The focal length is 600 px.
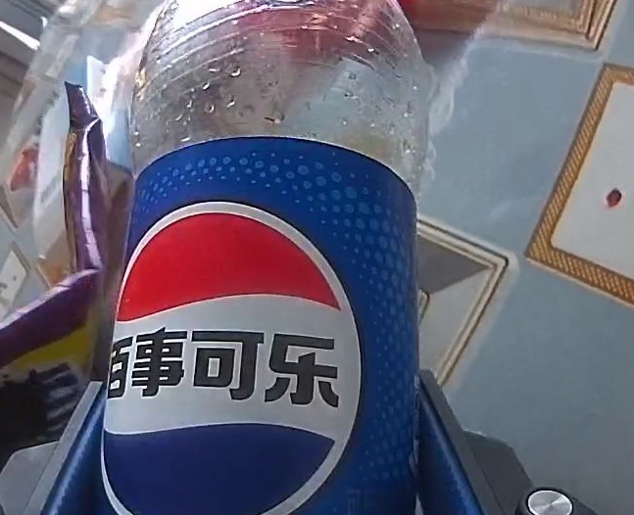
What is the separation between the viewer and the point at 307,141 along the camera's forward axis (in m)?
0.106

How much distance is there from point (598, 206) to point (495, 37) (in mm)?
80

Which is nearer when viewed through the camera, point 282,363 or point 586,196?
point 282,363

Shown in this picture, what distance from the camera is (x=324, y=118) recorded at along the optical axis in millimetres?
109

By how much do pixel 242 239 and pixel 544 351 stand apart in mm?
98

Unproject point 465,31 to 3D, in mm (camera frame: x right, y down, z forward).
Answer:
(58, -85, 214)

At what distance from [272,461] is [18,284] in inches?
16.46

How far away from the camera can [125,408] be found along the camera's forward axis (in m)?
0.095

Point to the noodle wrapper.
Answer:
[15, 346]

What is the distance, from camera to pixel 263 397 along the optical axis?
90 mm

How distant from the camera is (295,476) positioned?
8.7 centimetres

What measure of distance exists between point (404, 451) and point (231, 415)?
1.25 inches

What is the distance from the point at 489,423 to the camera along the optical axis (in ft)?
0.521

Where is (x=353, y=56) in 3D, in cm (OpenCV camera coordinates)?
(0.8, -4.0, 11.6)

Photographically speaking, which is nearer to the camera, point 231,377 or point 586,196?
point 231,377

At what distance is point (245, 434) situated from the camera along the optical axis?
88 millimetres

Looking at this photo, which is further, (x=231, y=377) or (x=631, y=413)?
(x=631, y=413)

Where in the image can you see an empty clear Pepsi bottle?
(260, 346)

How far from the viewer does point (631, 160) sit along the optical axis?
0.155 m
